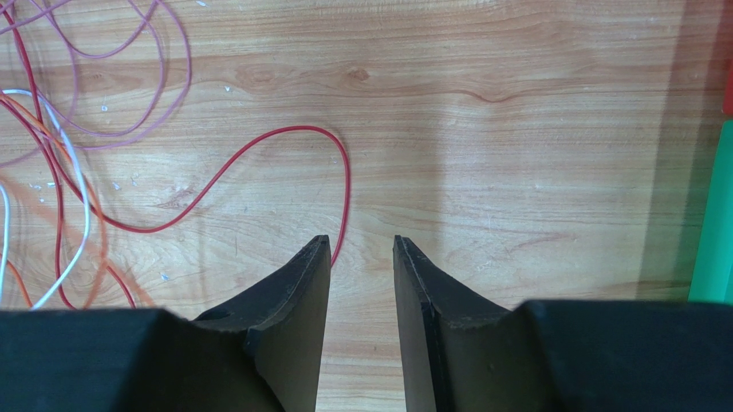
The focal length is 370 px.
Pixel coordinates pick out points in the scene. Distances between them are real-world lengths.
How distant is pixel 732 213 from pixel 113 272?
27.9 cm

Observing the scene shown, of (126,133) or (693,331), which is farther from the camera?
(126,133)

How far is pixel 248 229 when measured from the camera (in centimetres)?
18.8

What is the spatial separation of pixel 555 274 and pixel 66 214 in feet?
0.844

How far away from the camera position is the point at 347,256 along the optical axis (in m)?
0.183

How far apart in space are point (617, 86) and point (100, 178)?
25.3cm

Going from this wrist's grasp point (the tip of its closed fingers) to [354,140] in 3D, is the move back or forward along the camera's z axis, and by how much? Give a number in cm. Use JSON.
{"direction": "forward", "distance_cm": 2.3}

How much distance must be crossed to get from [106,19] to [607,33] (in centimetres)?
22.9

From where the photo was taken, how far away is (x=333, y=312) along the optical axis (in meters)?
0.189

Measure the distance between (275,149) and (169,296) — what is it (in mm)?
103

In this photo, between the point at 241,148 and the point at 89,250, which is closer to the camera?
the point at 241,148

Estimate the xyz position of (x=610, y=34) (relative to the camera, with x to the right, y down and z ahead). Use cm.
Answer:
(10.2, -7.0, 14.9)

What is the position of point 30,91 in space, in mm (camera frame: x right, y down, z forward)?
(-175, -60, 193)

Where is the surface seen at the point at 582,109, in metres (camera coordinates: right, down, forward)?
(0.094, -0.040, 0.156)

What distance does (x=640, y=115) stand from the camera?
0.501 feet

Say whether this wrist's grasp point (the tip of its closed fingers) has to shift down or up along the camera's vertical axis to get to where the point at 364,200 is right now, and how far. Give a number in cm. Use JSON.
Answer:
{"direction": "up", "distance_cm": 1.9}

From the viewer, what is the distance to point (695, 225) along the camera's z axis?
0.157 metres

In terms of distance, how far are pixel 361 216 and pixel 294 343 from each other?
111mm

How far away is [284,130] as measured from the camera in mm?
168

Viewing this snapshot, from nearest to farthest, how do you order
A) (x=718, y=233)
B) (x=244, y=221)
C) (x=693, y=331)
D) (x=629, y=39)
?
(x=693, y=331) → (x=718, y=233) → (x=629, y=39) → (x=244, y=221)

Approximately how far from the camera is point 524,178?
6.46 inches

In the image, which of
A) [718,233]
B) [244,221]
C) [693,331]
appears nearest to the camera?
[693,331]

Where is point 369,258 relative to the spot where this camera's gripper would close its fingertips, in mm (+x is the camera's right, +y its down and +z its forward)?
(4, 9, 32)

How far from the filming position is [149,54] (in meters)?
0.180

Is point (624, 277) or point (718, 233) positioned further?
point (624, 277)

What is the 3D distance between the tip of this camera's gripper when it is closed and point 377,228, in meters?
0.030

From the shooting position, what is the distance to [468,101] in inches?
6.37
